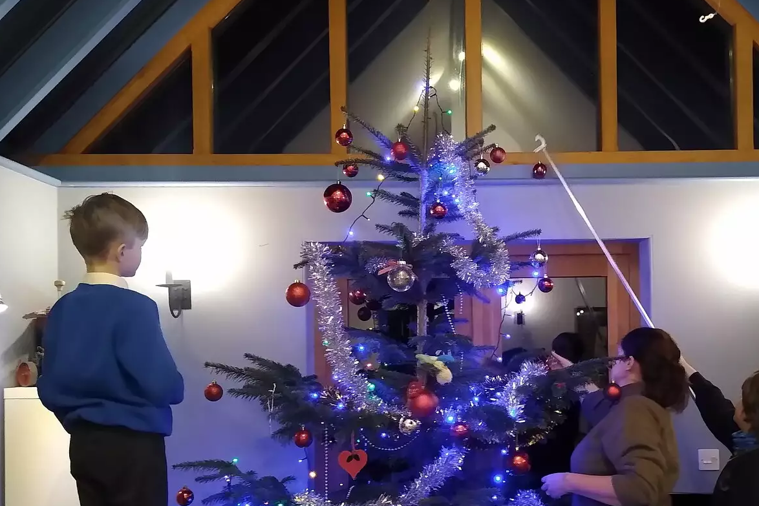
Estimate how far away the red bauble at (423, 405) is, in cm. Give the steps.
Edge pixels: (410, 411), (436, 396)
Real size ≈ 8.2 cm
Size in pixels = √((436 − 410)² + (411 − 396)²) = 30 px
Focal length ≈ 700 px
Distance from the camera = focal length × real size / size in pixels = 700 × 8.2 / 30 = 191.3 cm
